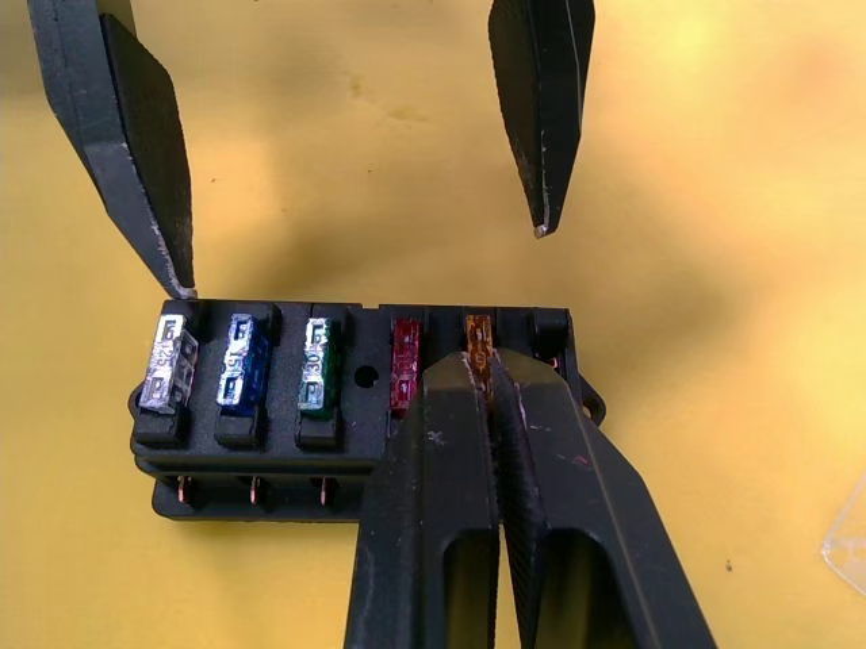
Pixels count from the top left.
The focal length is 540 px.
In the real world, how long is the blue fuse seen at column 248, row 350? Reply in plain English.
The object referred to as the blue fuse seen at column 248, row 350 is roughly 21 millimeters long.
